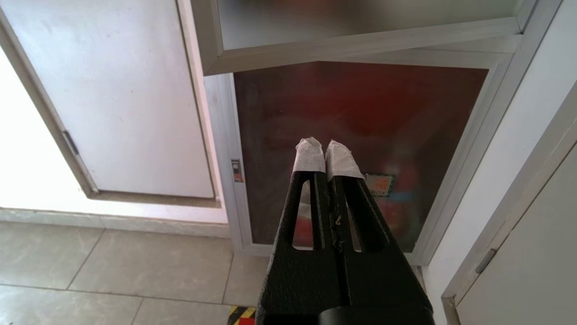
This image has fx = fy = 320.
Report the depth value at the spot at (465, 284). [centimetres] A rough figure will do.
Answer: 91 centimetres
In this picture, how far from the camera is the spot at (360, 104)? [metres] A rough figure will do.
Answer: 0.76 metres
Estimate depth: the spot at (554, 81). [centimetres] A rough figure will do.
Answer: 57 centimetres
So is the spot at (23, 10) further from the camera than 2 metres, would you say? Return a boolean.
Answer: False
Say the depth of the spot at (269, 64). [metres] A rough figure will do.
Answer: 0.50 metres
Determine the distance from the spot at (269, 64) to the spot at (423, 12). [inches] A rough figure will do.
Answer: 11 inches
